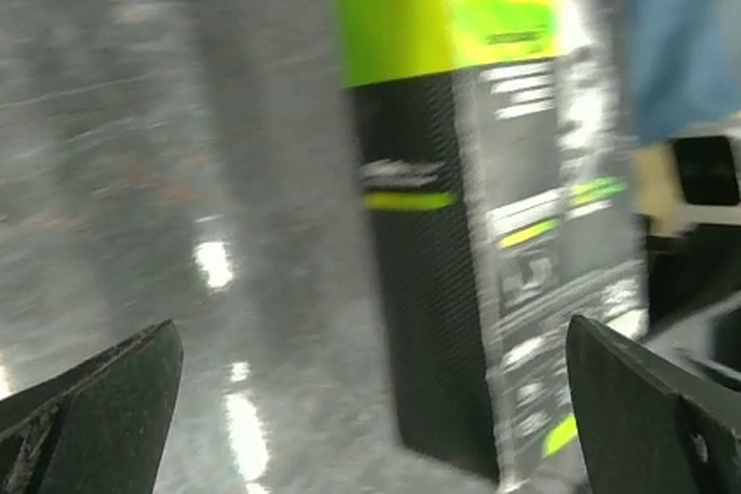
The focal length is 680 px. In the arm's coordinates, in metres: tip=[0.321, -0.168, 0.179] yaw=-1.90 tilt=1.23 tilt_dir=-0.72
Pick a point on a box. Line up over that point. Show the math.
Box: pixel (478, 16)
Where the gripper would land: (58, 353)
Gap right in the image ≈ 0.042 m
Gap up in the image ≈ 0.094 m
Image right, in the arm's axes = (cos(yaw), sin(yaw)) = (cos(-1.90), sin(-1.90)) = (-0.323, -0.946)
Image up, in the arm's axes = (-sin(yaw), cos(yaw)) = (0.946, -0.323)
Move = gap right × image right + gap up × image up = 0.042 × (-0.323, -0.946) + 0.094 × (0.946, -0.323) = (0.075, -0.070) m
New position = tip + move = (0.321, -0.168) + (0.075, -0.070) = (0.396, -0.238) m
Length of the move = √(0.075² + (-0.070)²) = 0.103 m
Lined up before moving (within 0.02 m)? 0.103 ≥ 0.02, so no
